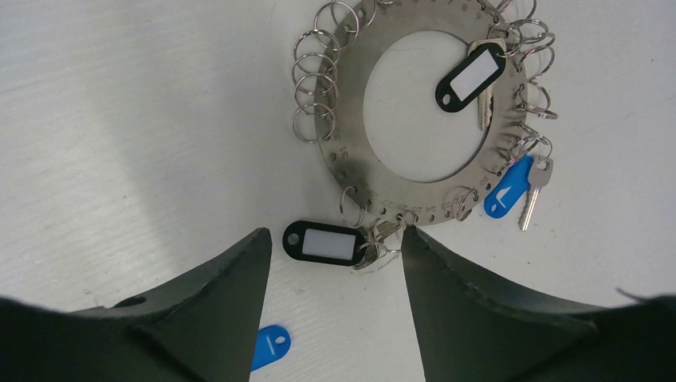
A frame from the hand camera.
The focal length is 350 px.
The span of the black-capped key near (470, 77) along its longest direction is 2.0 inches.
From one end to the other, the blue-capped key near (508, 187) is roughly 1.9 inches.
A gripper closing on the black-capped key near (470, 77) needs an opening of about 0.9 inches.
